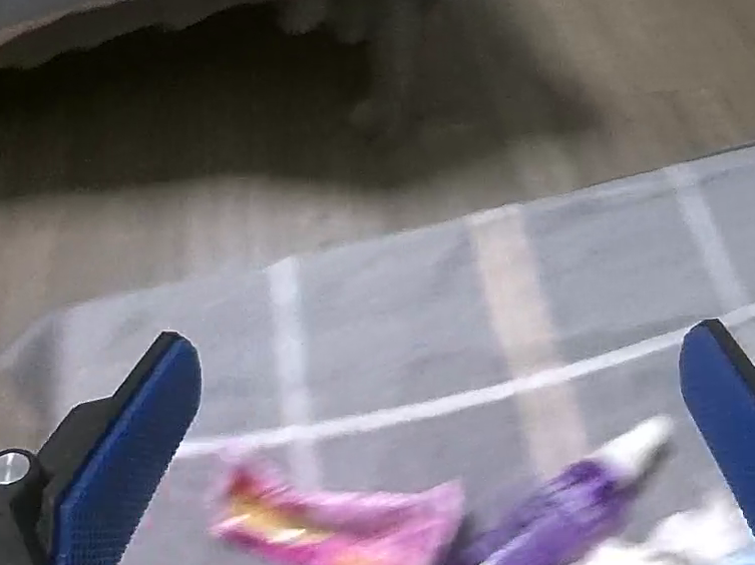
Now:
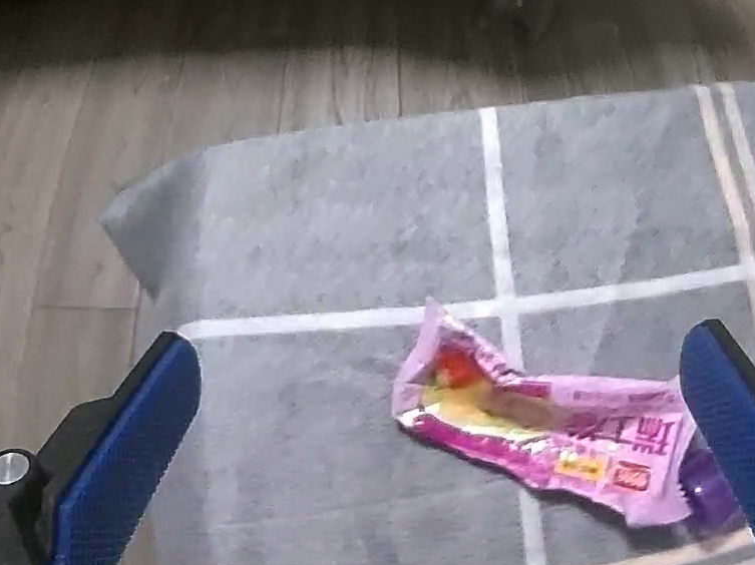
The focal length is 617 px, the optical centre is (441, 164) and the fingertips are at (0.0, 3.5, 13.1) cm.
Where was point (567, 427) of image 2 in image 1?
[350, 532]
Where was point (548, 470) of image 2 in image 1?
out of view
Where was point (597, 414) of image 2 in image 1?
[363, 522]
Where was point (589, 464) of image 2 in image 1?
[370, 561]
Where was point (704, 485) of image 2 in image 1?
out of view
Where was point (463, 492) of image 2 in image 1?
out of view
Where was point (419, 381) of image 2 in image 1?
[229, 497]
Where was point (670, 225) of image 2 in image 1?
[444, 352]
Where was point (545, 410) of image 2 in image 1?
[322, 519]
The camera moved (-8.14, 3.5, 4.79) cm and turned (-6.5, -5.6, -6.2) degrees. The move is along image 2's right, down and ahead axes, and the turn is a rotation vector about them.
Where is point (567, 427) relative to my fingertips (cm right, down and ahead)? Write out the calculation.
Match in image 1: (350, 532)
Lens distortion: too large to triangulate
Depth by eye ≈ 20.9 cm
Right of the camera ≈ 4.6 cm
Down from the camera ≈ 9.7 cm
From the fingertips = (right, down, depth) - fingertips = (4.6, 9.7, 20.9) - (0.0, 3.5, 13.1) = (4.6, 6.2, 7.8) cm
Between the fingers? no
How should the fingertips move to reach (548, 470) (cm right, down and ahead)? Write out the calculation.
Match in image 1: out of view, so can't triangulate
Depth by eye ≈ 20.6 cm
Right of the camera ≈ 4.0 cm
Down from the camera ≈ 11.3 cm
From the fingertips = (right, down, depth) - fingertips = (4.0, 11.3, 20.6) - (0.0, 3.5, 13.1) = (4.0, 7.8, 7.5) cm
Between the fingers? no
